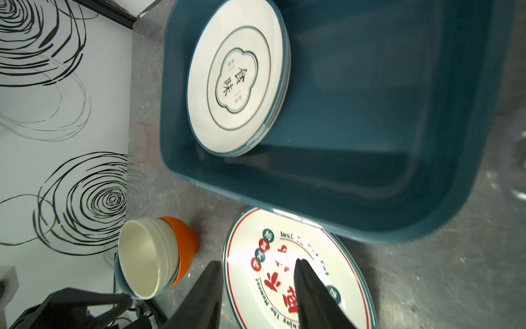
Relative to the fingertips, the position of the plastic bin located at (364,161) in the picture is higher.
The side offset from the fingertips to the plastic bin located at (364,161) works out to 11.1 cm to the right.
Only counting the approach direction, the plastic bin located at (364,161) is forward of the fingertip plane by 10.4 cm.
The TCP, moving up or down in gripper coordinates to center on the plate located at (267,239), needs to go 11.5 cm down.
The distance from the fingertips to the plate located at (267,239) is 16.8 cm.
